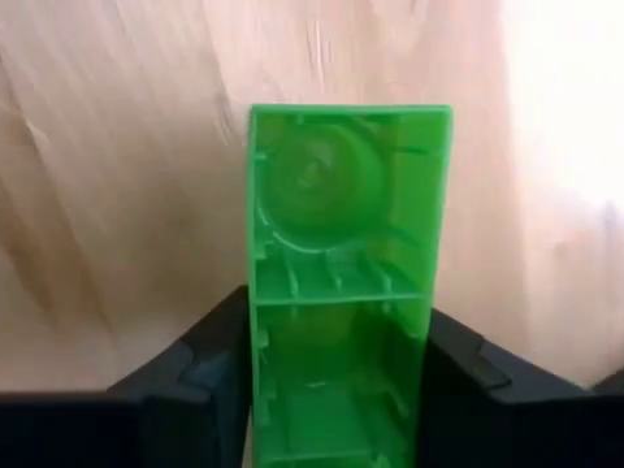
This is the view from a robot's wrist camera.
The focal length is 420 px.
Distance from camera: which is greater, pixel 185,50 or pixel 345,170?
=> Looks like pixel 185,50.
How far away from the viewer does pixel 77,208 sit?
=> Around 0.101 metres.
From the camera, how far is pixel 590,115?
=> Around 0.167 metres.
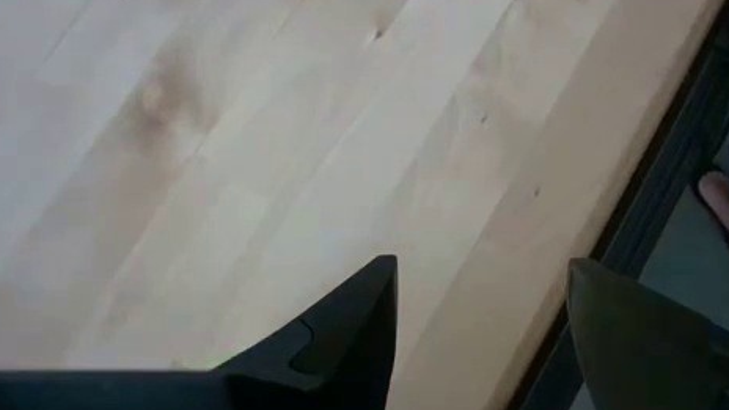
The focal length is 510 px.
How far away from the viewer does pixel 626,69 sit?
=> Around 0.248 metres.
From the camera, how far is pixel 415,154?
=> Around 0.253 metres.
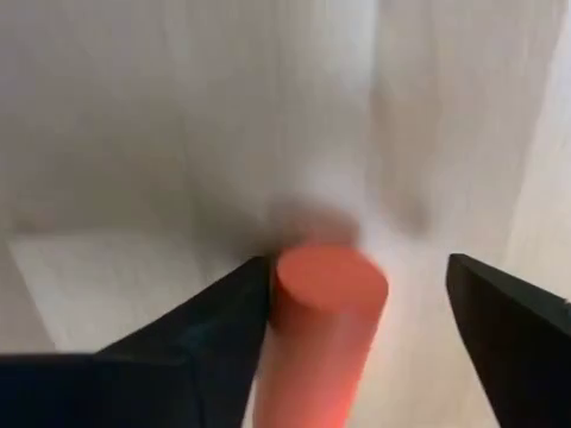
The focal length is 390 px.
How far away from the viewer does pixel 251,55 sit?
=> Around 0.089 metres.
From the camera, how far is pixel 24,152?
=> Around 0.095 metres.
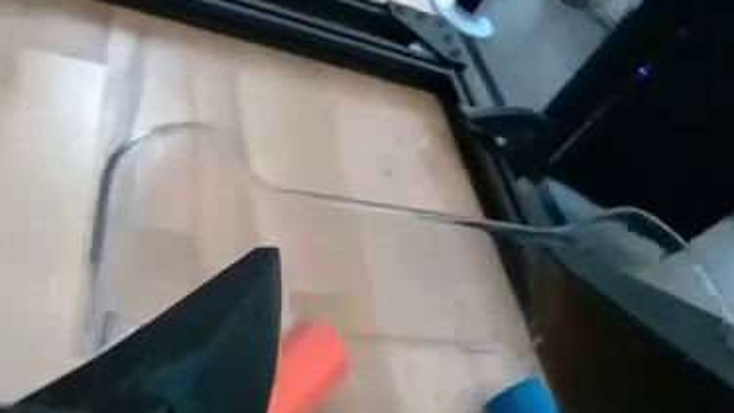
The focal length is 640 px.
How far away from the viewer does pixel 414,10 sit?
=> Around 0.529 metres.
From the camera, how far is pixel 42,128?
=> Around 0.300 metres.
